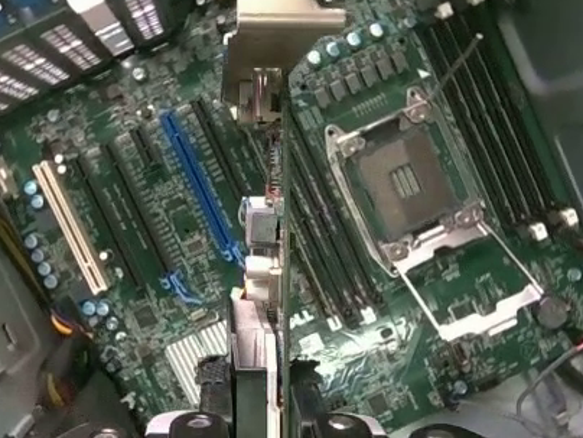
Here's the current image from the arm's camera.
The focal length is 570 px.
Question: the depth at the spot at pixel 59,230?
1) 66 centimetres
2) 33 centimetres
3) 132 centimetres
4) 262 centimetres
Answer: 2

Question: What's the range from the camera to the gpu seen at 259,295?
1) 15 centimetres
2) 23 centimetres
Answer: 1

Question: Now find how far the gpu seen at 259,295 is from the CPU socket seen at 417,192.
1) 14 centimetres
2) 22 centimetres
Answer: 2

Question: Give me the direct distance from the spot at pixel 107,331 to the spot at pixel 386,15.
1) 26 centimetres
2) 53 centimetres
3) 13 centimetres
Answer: 1

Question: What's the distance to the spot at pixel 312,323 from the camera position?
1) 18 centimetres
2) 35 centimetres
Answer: 2

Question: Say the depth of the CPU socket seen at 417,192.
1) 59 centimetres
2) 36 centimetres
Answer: 2

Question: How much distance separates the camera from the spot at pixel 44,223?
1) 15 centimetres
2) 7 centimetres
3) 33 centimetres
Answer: 3

